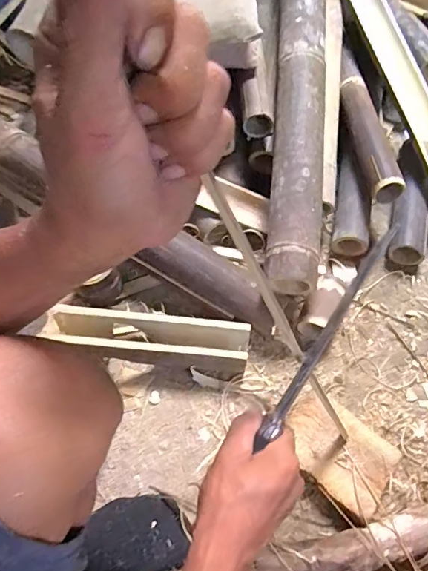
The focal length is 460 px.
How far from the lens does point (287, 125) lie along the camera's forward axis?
74.7 centimetres

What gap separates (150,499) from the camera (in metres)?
0.641

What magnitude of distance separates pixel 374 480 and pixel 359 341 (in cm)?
22.8

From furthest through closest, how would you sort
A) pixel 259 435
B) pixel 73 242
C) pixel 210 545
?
pixel 259 435
pixel 210 545
pixel 73 242

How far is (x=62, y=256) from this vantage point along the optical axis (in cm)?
23.2

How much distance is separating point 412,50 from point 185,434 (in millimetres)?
855

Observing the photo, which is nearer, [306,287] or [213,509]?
[213,509]

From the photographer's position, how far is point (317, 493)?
2.084ft

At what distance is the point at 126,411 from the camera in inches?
27.78

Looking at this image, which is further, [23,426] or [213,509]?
[213,509]

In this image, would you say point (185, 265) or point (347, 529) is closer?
point (347, 529)

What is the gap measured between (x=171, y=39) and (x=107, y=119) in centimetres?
4.1

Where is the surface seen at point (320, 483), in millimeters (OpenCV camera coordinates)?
(149, 274, 604)

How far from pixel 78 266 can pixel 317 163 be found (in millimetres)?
560

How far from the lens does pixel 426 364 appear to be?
0.717m

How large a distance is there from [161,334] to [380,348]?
1.189 ft

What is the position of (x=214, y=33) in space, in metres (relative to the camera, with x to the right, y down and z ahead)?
(0.004, -0.370, 0.699)

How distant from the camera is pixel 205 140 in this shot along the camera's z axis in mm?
210

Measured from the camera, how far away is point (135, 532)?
0.598 meters

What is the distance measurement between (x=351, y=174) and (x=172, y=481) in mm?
609

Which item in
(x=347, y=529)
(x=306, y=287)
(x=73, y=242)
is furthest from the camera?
(x=306, y=287)

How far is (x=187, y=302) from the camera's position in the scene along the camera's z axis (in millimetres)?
789

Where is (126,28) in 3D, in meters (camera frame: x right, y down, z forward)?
(-0.029, -0.088, 0.166)
